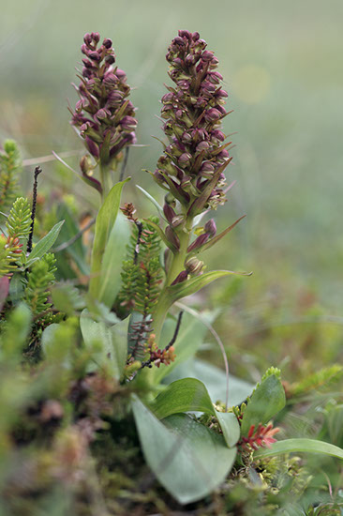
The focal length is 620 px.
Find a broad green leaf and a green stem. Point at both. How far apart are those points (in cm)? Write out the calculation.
Broad green leaf: at (103, 235), depth ≈ 21.0 cm
Green stem: at (171, 278), depth ≈ 20.5 cm
Offset in the image plane ≈ 2.7 cm
Depth offset = 21.0 − 20.5 = 0.5 cm
Distance = √(offset in the image plane² + depth offset²) = √(2.7² + 0.5²) = 2.7 cm
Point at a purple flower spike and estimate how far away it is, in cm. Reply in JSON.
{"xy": [193, 126], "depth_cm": 19.0}
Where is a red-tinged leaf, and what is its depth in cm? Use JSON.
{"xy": [218, 236], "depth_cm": 19.7}
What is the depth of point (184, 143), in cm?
19.0
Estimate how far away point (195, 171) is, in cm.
19.3
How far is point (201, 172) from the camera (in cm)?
19.1
